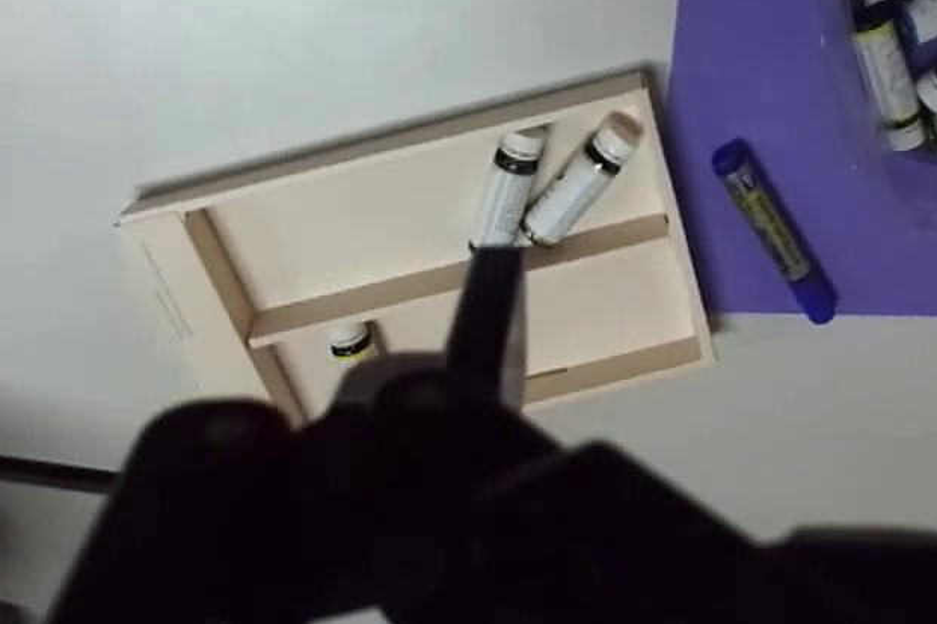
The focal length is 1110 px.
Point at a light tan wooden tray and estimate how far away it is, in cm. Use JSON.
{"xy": [317, 240], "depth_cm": 61.2}
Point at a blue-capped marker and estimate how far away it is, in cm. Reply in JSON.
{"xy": [732, 165], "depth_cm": 59.8}
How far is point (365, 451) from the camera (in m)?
0.111
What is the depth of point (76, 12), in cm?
54.2
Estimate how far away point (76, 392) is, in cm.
64.4
